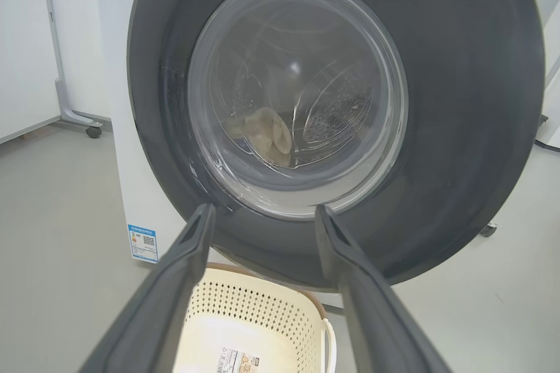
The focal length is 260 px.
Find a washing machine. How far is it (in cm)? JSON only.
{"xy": [341, 98], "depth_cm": 40.2}
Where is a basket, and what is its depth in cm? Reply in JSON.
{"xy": [255, 326], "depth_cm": 55.8}
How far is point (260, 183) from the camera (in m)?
0.48
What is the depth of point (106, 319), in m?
0.53
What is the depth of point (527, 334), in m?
0.66
